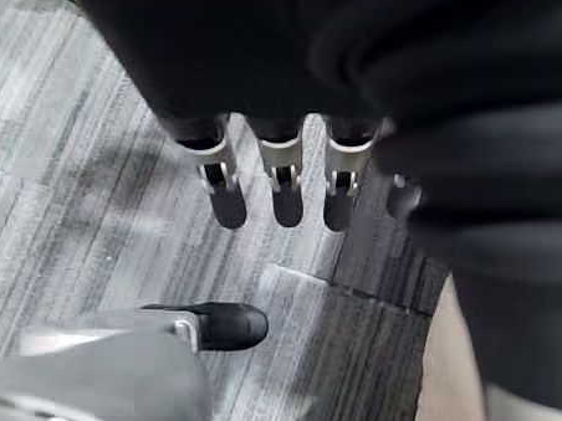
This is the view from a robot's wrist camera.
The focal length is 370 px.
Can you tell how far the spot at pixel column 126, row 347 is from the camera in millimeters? Approximately 235mm.
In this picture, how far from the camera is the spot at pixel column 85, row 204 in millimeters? It's about 615mm away.
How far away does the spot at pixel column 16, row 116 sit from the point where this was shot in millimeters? The camera is 654mm from the spot at pixel column 16, row 116.
